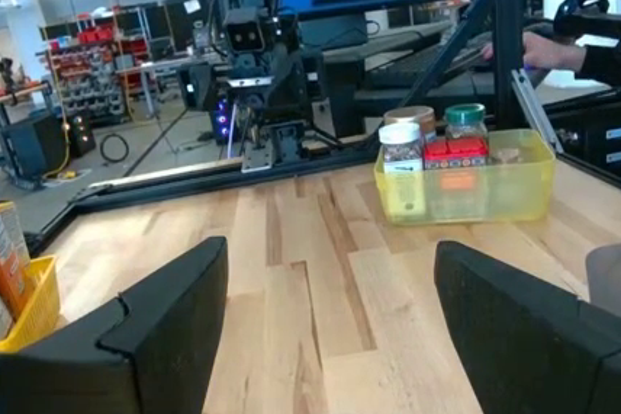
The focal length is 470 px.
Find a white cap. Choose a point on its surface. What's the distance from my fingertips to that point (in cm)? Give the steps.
Where the fingertips would meet: at (333, 258), depth ≈ 11.0 cm
White cap: at (404, 132), depth ≈ 48.4 cm
Ahead = object depth - fingertip depth = 48.4 - 11.0 = 37.4 cm
Right of the fingertips ≈ 10.7 cm
Down from the fingertips ≈ -6.3 cm
Total distance = sqrt(ahead^2 + right^2 + down^2) = sqrt(37.4^2 + 10.7^2 + (-6.3)^2) = 39.4 cm
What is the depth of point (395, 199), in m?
0.456
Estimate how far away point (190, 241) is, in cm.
47.9
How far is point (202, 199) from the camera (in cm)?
57.0
